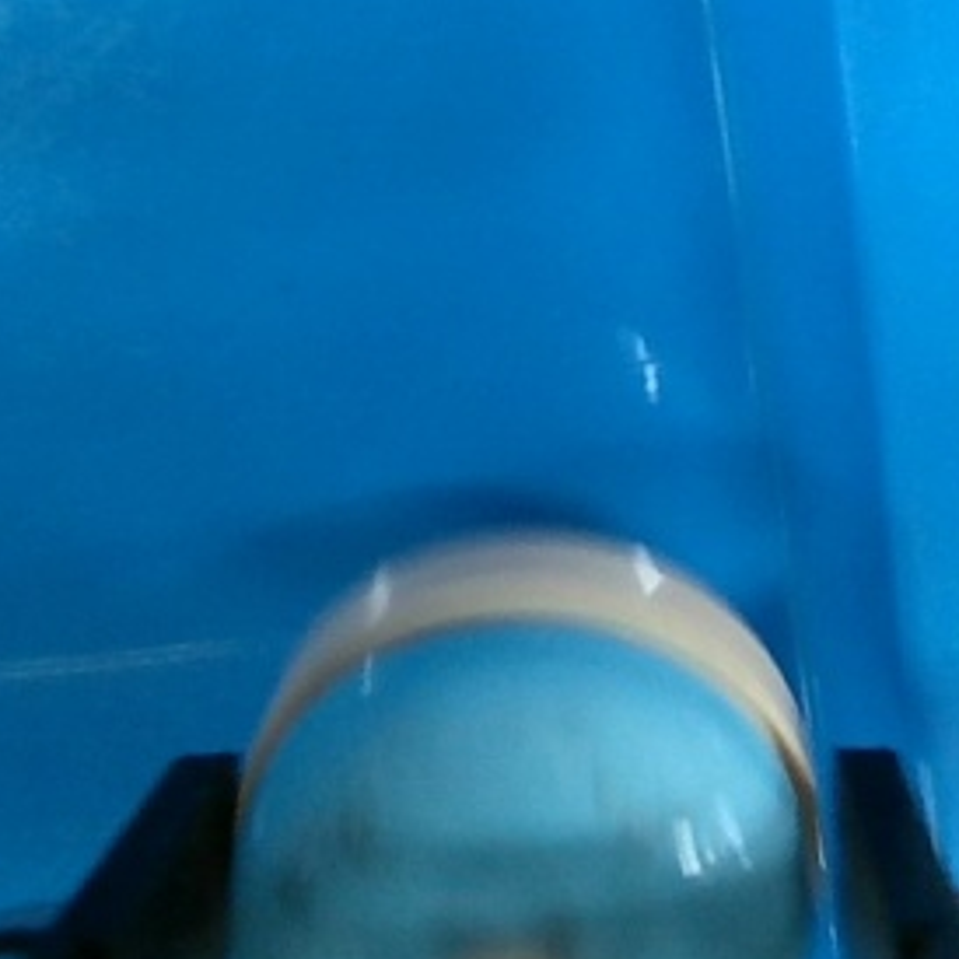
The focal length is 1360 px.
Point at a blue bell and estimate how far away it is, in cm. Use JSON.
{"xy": [530, 883], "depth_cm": 12.3}
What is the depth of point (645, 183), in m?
0.157
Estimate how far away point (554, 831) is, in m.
0.125
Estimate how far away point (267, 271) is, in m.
0.161
